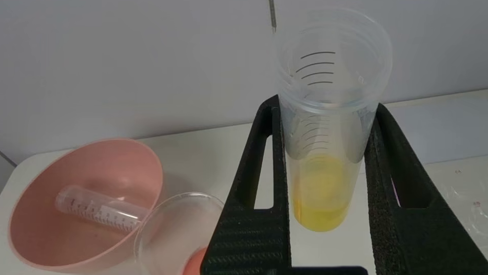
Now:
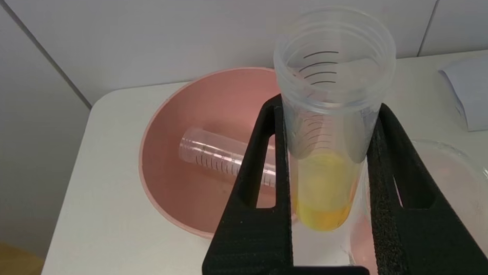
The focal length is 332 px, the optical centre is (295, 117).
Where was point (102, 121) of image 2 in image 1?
[19, 178]
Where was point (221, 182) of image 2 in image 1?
[95, 227]
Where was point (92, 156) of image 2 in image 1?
[3, 208]
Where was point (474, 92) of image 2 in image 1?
hidden
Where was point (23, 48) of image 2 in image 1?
out of view
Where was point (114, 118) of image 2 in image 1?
[29, 177]
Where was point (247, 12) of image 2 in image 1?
[127, 94]
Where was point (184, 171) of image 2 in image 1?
[61, 219]
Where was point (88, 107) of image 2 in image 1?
[16, 166]
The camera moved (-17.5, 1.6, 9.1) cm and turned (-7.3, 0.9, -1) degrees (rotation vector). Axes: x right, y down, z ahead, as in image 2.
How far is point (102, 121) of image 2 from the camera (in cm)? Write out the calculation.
Match in image 1: (19, 178)
Lens distortion: small
Without the rotation = (19, 178) rotated by (7.3, -0.9, 1) degrees = (13, 131)
Shift in x = 13 - 102 = -89 px
Pixels from centre = 13 - 295 = -282 px
Depth = (focal length × move right - pixels from centre × move ahead) / shift = (332 × (-17.5) - (-282) × 9.1) / (-89) = (-5810 - (-2566.2)) / (-89) = -3243.8 / (-89) = 36.4 cm
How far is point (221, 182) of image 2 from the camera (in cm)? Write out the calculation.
Match in image 1: (95, 227)
Lens distortion: small
Without the rotation = (95, 227) rotated by (7.3, -0.9, 1) degrees = (93, 179)
Shift in x = 93 - 221 = -128 px
Pixels from centre = 93 - 295 = -202 px
Depth = (focal length × move right - pixels from centre × move ahead) / shift = (332 × (-17.5) - (-202) × 9.1) / (-128) = (-5810 - (-1838.2)) / (-128) = -3971.8 / (-128) = 31.0 cm
